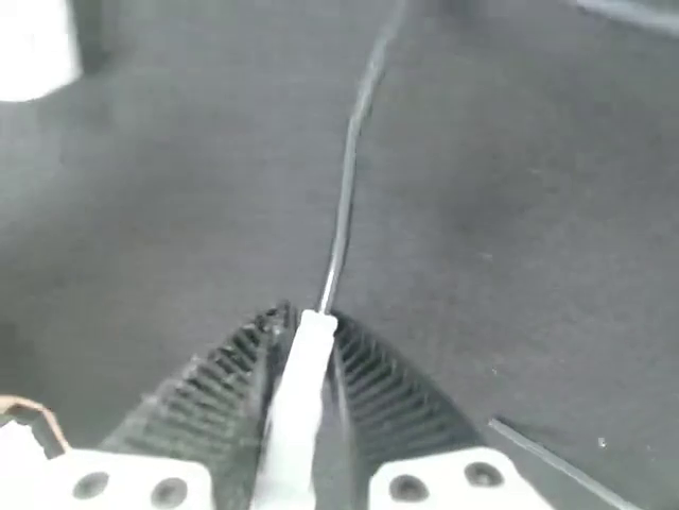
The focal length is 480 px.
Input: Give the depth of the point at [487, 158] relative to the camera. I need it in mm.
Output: 163mm
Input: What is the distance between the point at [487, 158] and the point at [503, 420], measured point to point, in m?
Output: 0.134m
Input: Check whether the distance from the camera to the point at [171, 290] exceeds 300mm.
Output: No
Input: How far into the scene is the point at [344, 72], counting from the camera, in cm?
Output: 15.0cm
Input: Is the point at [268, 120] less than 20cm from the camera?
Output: Yes
